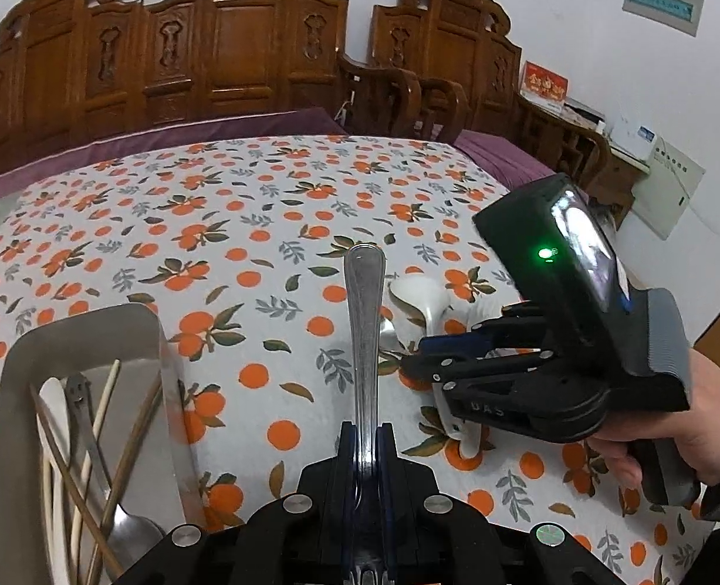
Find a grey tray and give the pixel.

(75, 332)

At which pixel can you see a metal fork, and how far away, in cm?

(365, 327), 14.9 centimeters

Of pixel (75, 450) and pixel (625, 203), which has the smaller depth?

pixel (75, 450)

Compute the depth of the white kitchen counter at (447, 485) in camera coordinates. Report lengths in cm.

Not in frame

